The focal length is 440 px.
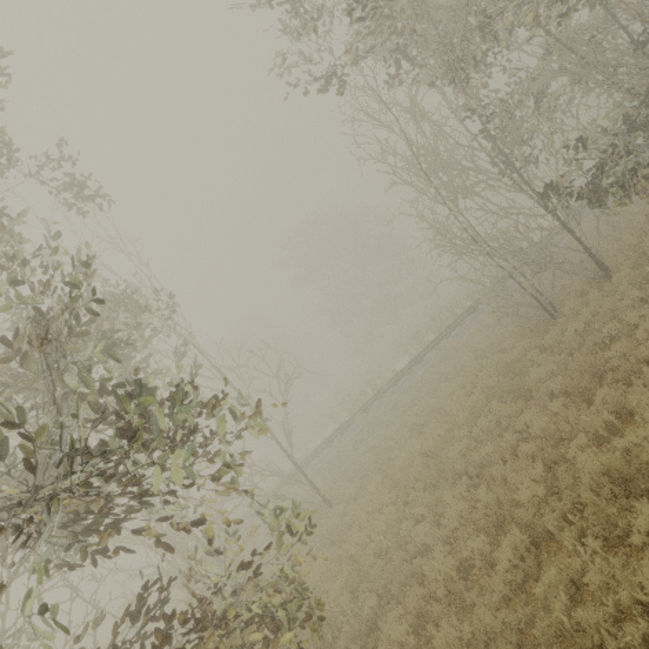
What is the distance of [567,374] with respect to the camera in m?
9.87

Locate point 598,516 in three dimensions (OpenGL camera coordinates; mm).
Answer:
(3607, -2480, -6026)

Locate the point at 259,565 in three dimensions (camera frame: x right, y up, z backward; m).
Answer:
(-0.90, -3.35, -6.58)

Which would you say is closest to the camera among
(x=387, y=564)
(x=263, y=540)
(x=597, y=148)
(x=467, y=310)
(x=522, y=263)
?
(x=387, y=564)

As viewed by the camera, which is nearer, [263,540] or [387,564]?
[387,564]

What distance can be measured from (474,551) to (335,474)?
43.6ft

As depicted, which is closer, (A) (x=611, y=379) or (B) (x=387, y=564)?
(A) (x=611, y=379)

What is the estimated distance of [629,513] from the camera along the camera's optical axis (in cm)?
571

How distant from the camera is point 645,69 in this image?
1021cm

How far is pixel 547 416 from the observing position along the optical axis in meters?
9.20

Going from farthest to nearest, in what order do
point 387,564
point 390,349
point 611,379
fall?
point 390,349 > point 387,564 > point 611,379

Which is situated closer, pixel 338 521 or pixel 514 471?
pixel 514 471

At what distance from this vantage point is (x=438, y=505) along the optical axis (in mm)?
10190

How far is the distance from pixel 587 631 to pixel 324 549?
962 cm

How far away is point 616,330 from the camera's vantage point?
392 inches

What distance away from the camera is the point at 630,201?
10.2 m

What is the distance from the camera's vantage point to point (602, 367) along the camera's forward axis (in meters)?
9.15

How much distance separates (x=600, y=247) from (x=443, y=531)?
12703 mm

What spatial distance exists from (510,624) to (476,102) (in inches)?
451

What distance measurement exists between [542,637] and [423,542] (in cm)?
362

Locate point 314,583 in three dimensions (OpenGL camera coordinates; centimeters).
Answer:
(-23, -651, -1191)
